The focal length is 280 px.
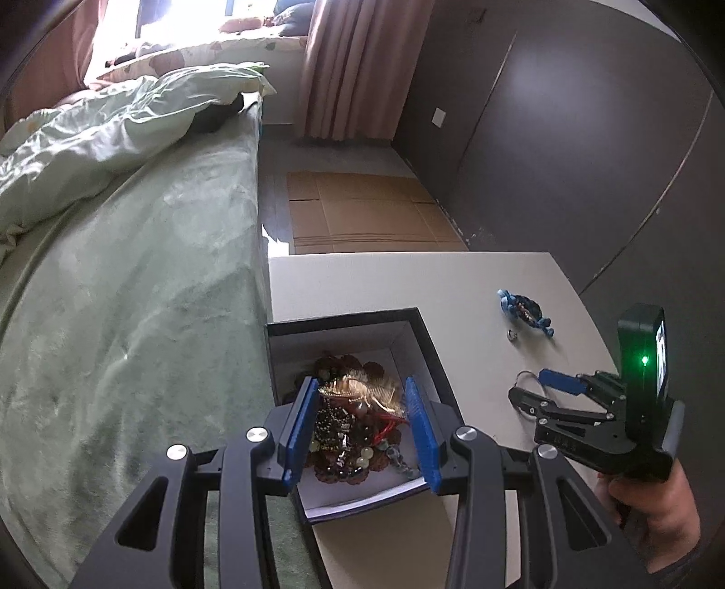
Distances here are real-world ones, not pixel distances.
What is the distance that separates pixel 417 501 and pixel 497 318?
211 mm

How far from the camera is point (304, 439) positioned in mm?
82

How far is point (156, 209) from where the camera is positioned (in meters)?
0.279

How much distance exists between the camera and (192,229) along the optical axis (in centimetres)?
27.3

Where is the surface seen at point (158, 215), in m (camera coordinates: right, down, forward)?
(-0.264, -0.122, 0.274)

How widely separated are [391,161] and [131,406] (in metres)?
1.626

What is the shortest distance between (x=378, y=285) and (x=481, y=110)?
1.052 meters

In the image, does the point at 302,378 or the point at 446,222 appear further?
the point at 446,222

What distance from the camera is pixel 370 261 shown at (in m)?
0.293

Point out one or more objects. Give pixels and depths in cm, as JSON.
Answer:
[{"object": "bed", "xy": [136, 281], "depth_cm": 21.7}, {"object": "gold brooch", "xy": [363, 390], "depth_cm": 18.0}, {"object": "black box", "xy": [422, 335], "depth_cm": 18.4}]

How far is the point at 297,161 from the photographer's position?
124.3 cm

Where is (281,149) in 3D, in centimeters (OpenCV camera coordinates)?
(-44.1, -87.1, 129.0)

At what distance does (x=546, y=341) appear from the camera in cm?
28.7

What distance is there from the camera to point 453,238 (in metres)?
1.110

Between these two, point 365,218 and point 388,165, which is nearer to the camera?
point 365,218

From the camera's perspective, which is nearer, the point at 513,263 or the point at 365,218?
the point at 513,263

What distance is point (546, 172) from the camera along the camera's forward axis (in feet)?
2.143

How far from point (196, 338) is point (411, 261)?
0.233m
